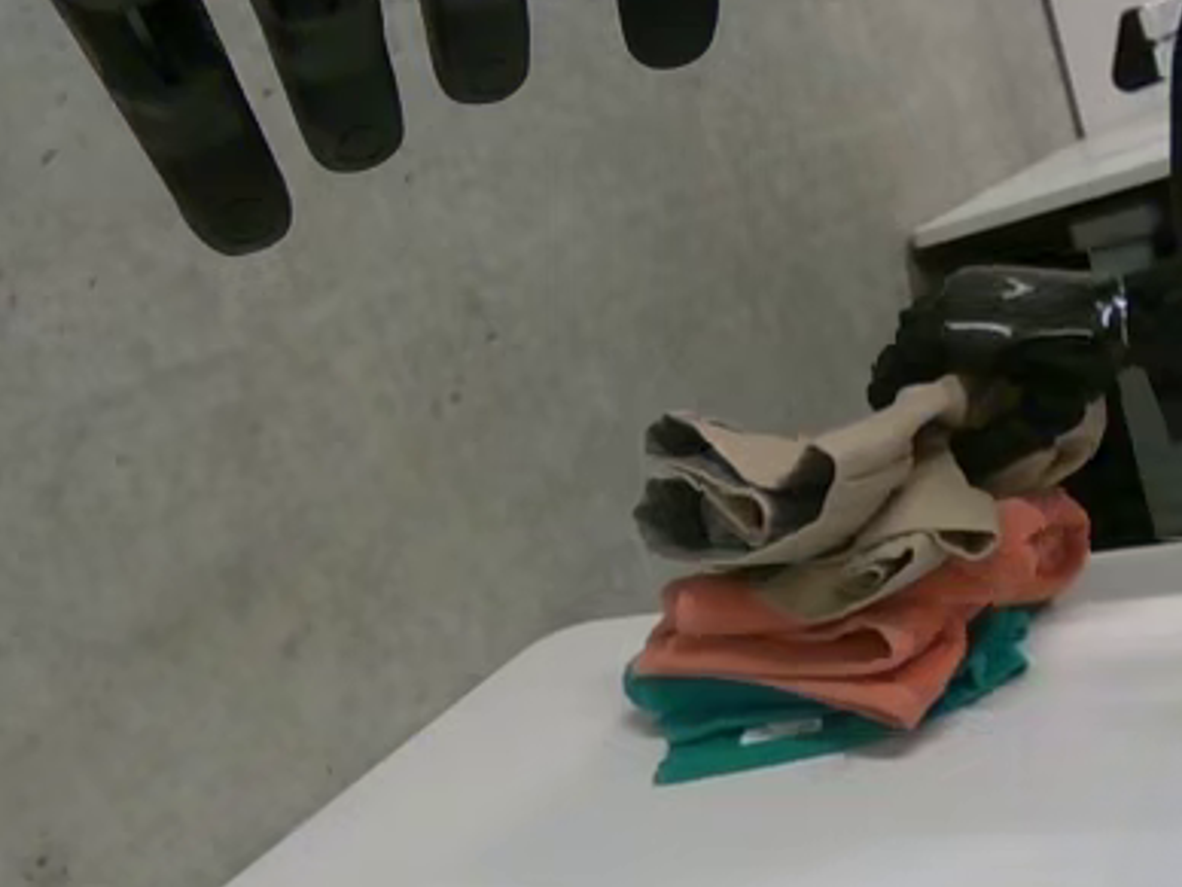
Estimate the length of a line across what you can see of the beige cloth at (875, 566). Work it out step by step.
Real size ≈ 10.3 cm
Opposite edges: (810, 623), (969, 486)
Apparent size = sqrt((969 - 810)^2 + (623 - 486)^2) = 210 px
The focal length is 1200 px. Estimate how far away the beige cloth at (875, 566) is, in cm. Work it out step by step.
Depth = focal length * real size / apparent size = 1200 * 10.3 / 210 = 58.9 cm
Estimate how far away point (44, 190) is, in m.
0.71
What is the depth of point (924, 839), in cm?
51.7
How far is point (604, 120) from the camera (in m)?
1.19
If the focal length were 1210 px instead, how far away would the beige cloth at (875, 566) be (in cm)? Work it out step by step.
Depth = focal length * real size / apparent size = 1210 * 10.3 / 210 = 59.3 cm
